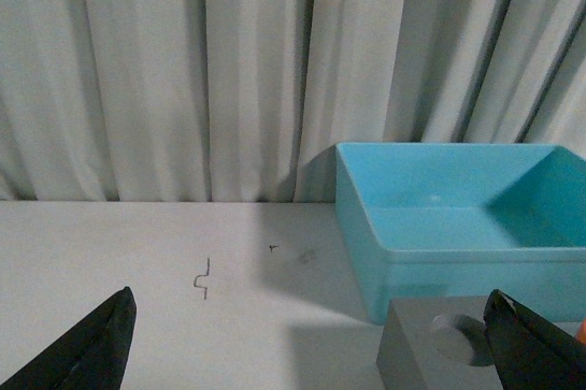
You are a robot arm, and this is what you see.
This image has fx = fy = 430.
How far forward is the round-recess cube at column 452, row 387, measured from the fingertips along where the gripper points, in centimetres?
10.7 centimetres.
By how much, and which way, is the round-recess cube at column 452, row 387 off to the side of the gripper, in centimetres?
11.8 centimetres right.
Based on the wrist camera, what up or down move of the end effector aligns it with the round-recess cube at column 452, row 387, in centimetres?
17.8 centimetres down.
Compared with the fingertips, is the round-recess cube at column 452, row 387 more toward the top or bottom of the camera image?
Bottom.
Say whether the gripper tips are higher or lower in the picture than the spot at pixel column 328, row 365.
Higher.
